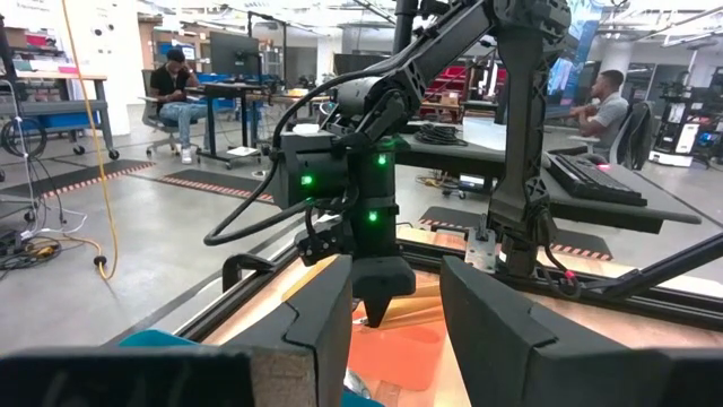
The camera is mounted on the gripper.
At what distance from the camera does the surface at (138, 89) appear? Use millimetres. 4972 millimetres.
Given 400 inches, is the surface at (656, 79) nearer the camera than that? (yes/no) Yes.
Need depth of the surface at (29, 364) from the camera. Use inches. 1.4 inches.
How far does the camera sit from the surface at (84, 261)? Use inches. 87.1 inches.
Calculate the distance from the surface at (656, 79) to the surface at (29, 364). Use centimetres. 676.5 centimetres.
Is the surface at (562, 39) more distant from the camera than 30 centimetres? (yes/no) Yes.
